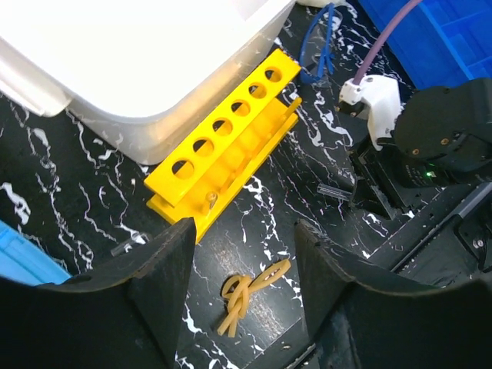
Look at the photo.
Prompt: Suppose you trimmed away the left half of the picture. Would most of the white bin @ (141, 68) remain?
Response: no

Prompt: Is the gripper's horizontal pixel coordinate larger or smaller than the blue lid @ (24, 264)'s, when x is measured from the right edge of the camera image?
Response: smaller

